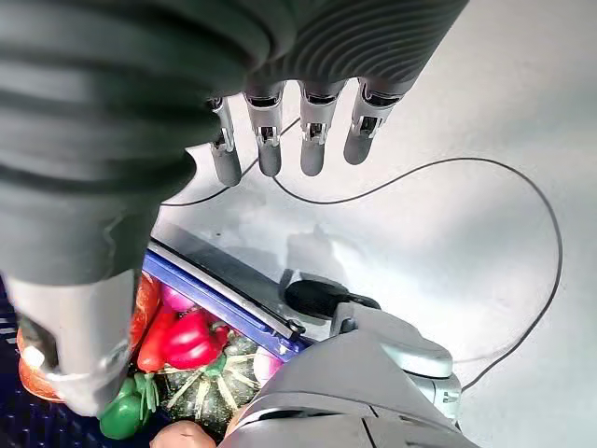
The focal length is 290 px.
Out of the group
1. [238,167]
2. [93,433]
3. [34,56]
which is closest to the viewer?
[34,56]

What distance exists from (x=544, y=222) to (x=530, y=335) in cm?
22.7

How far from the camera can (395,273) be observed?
613 millimetres

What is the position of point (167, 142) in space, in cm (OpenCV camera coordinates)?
(-2.1, -1.7, 5.3)

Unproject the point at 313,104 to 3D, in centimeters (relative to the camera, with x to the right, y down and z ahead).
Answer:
(1.4, -6.1, 13.7)

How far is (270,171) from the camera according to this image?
20.8 cm

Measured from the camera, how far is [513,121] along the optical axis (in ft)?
1.98

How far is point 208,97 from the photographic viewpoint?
0.204 ft

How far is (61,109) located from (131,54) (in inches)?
0.49

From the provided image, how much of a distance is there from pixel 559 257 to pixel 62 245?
0.79 metres

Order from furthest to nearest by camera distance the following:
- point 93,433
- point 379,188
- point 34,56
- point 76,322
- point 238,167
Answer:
point 379,188 > point 93,433 > point 238,167 > point 76,322 > point 34,56

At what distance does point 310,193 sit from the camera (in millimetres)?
640

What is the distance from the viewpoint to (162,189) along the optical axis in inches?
2.34

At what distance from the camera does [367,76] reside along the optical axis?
9.7 centimetres

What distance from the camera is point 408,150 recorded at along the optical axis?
0.62m

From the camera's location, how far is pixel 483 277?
1.950ft

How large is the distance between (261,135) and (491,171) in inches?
24.13

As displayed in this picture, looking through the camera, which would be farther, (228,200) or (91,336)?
(228,200)

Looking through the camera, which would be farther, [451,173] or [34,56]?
[451,173]

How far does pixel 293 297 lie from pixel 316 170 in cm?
38.6

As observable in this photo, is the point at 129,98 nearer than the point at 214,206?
Yes

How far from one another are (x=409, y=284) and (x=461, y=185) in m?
0.23

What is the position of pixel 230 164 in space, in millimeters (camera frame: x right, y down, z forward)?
(-33, -45, 185)
